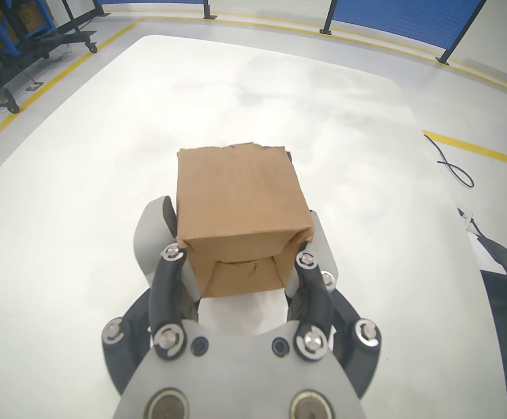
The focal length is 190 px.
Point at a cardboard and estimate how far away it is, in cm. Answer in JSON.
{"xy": [245, 220], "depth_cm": 9.9}
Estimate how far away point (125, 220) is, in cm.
18.5
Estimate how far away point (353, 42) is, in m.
2.077
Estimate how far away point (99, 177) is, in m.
0.210
